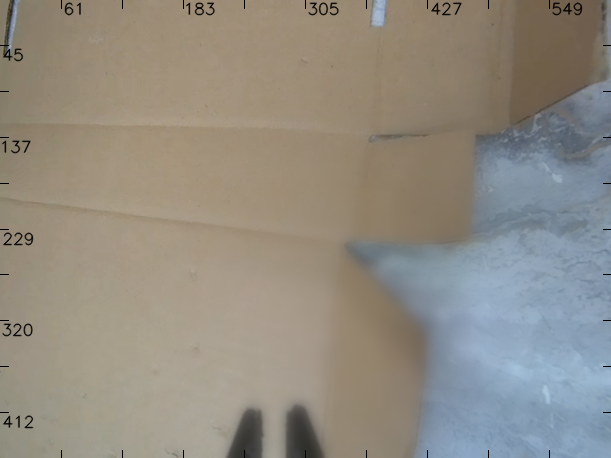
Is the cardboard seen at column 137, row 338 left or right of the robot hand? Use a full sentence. To bring the tool in line with the cardboard seen at column 137, row 338, nudge it left.
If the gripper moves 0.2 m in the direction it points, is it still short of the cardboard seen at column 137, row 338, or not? no
